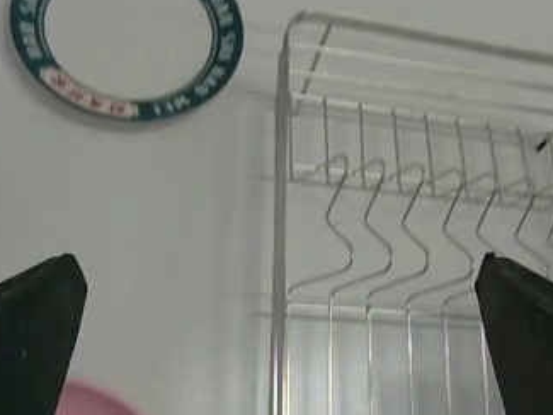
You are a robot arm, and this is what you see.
Should the gripper move to the right or to the left in order to pull away from the rack at (431, 150)?
Answer: left
Is it true that advancing the gripper 550 millimetres would make its fingertips overshoot the rack at (431, 150)? True or false?
Answer: true
